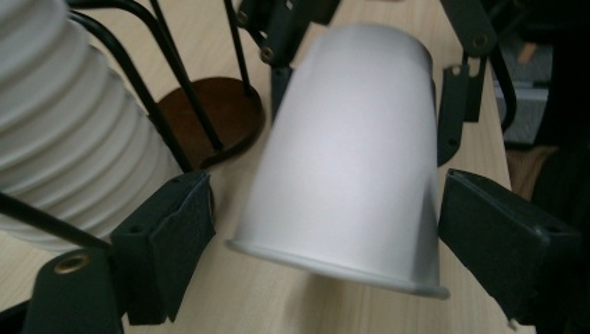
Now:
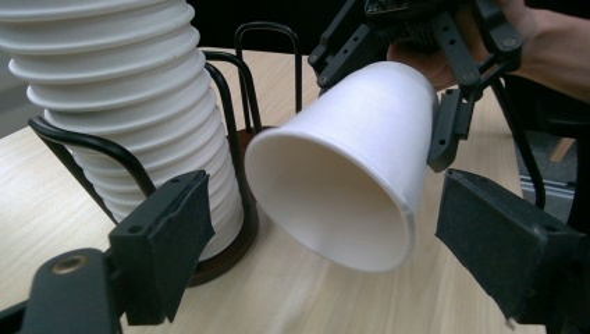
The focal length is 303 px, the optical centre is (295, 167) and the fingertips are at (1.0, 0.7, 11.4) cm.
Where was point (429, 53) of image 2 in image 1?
out of view
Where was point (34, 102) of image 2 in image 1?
out of view
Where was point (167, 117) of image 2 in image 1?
[41, 104]
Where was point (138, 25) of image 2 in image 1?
out of view
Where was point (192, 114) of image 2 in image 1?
[80, 92]
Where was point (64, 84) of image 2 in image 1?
out of view
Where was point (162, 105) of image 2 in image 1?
[24, 88]
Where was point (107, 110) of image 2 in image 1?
out of view
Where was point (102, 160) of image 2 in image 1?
out of view
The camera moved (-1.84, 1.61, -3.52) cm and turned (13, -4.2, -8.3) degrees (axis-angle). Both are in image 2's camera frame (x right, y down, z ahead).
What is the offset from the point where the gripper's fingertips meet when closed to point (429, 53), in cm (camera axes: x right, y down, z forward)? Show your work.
Match in image 1: out of view, so can't triangulate
Depth ≈ 19.2 cm
Right of the camera = (x − centre x) × depth ÷ focal length = (429 − 295) × 19.2 ÷ 303 = 8.5 cm
Down from the camera = (y − centre y) × depth ÷ focal length = (53 − 167) × 19.2 ÷ 303 = -7.2 cm
From the fingertips = (right, down, depth) − fingertips = (8.5, -7.2, 19.2) − (1.0, 0.7, 11.4) = (7.5, -7.9, 7.8) cm
Would closing now pinch that exact spot? no
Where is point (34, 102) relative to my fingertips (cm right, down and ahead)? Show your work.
Match in image 1: out of view, so can't triangulate
Depth ≈ 13.8 cm
Right of the camera = (x − centre x) × depth ÷ focal length = (34 − 295) × 13.8 ÷ 303 = -11.9 cm
Down from the camera = (y − centre y) × depth ÷ focal length = (102 − 167) × 13.8 ÷ 303 = -3.0 cm
From the fingertips = (right, down, depth) − fingertips = (-11.9, -3.0, 13.8) − (1.0, 0.7, 11.4) = (-12.9, -3.7, 2.4) cm
Would closing now pinch that exact spot? no
